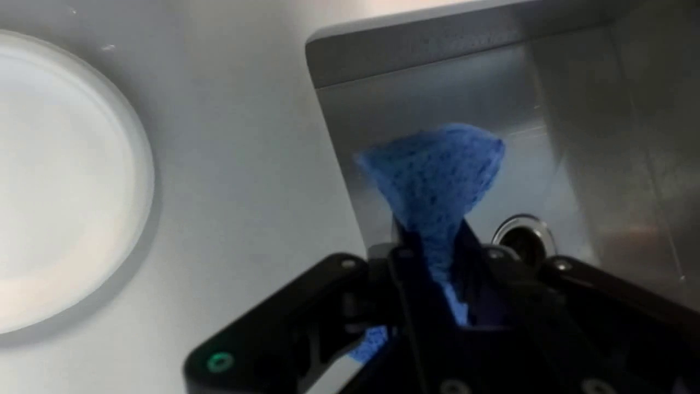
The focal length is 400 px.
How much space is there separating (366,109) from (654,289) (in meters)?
0.552

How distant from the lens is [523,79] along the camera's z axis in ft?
1.878

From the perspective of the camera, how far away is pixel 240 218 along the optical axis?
250mm

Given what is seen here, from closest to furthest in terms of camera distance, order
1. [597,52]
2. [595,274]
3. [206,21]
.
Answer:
[595,274] → [206,21] → [597,52]

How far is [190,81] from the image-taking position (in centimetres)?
24.5

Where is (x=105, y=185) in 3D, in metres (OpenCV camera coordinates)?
(-0.138, -0.007, 0.225)

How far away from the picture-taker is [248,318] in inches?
3.80

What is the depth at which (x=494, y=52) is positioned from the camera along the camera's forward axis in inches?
21.90

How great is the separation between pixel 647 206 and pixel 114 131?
0.744 m

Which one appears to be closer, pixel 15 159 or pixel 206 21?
pixel 15 159

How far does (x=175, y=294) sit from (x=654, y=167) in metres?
0.741

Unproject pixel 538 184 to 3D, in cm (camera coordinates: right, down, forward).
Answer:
(26.4, -1.9, 57.0)

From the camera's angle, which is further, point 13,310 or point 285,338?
point 13,310

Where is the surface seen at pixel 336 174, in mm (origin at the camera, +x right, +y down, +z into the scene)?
(-11, -16, 273)

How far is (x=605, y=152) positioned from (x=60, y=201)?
2.248ft

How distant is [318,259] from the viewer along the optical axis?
26.5 cm

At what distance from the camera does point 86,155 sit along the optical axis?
22.3 cm

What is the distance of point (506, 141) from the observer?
554 millimetres

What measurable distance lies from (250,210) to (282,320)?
0.541ft

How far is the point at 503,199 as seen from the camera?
1.790 feet

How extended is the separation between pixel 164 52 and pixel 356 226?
0.527 feet

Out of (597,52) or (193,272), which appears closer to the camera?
(193,272)

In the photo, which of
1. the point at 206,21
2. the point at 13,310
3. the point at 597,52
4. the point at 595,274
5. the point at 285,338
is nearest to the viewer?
the point at 285,338
